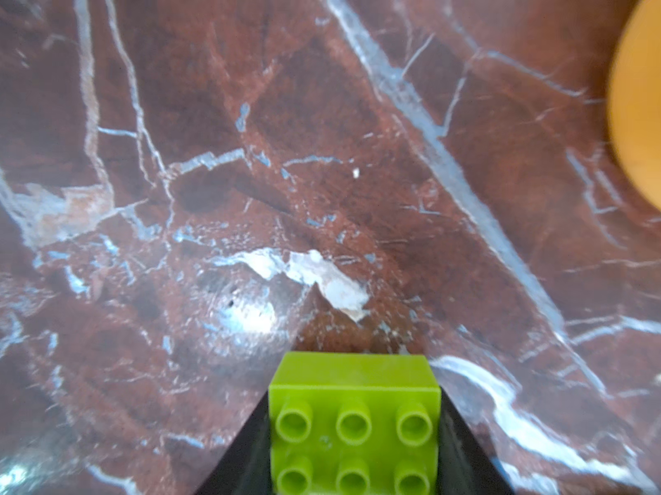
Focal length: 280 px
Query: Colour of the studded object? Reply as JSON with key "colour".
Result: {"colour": "green"}
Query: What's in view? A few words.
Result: Toy brick, rounded orange object, veined stone-look surface
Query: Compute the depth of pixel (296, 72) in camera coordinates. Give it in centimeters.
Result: 8.8 centimeters.
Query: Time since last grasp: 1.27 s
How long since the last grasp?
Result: The last grasp was 1.27 s ago.
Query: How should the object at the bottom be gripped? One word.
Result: Firmly
